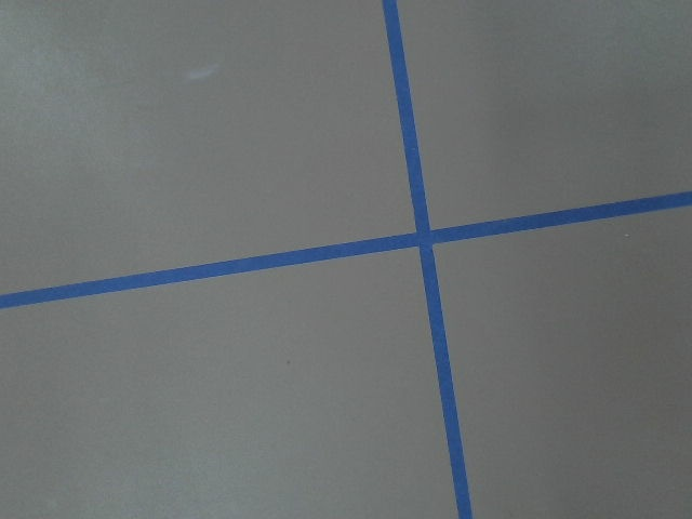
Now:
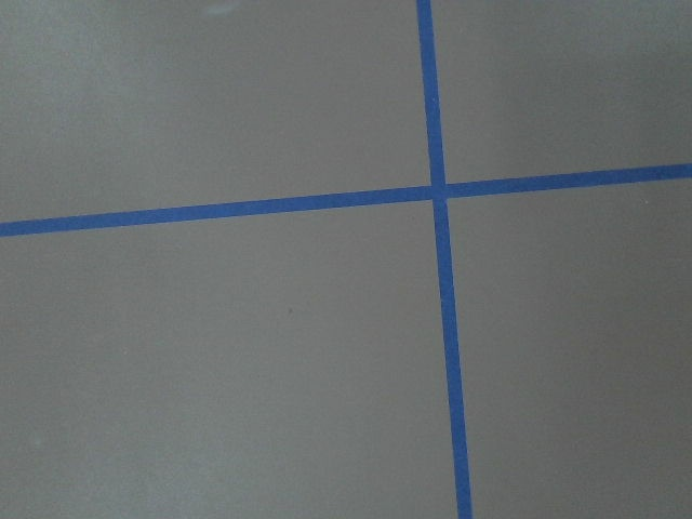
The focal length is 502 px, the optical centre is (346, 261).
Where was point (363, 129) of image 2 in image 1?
[347, 182]
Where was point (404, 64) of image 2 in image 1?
[383, 116]
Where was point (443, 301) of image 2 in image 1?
[436, 343]
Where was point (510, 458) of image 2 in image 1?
[511, 491]
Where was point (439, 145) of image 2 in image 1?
[421, 193]
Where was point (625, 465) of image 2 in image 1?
[621, 490]
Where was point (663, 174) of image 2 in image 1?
[641, 208]
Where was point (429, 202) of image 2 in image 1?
[416, 249]
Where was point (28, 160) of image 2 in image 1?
[23, 232]
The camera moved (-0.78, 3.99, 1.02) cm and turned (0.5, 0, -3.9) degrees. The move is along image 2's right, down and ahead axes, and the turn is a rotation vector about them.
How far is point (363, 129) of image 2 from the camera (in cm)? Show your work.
In image 1: (347, 182)
Lens distortion: small
Corrected for the turn = (347, 182) rotated by (-0.5, 0, 3.9) degrees = (352, 187)
Parallax in y = 187 − 129 = 58 px
Pixels from centre = 187 − 261 = -74 px
Depth = (focal length × move down − pixels from centre × move ahead) ÷ parallax = (502 × 3.99 − (-74) × 1.02) ÷ 58 = (2002.98 − (-75.48)) ÷ 58 = 2078.46 ÷ 58 = 35.8 cm
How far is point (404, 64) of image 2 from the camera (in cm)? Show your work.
In image 1: (383, 116)
Lens distortion: small
Corrected for the turn = (383, 116) rotated by (-0.5, 0, 3.9) degrees = (393, 124)
Parallax in y = 124 − 64 = 60 px
Pixels from centre = 124 − 261 = -137 px
Depth = (focal length × move down − pixels from centre × move ahead) ÷ parallax = (502 × 3.99 − (-137) × 1.02) ÷ 60 = (2002.98 − (-139.74)) ÷ 60 = 2142.72 ÷ 60 = 35.7 cm
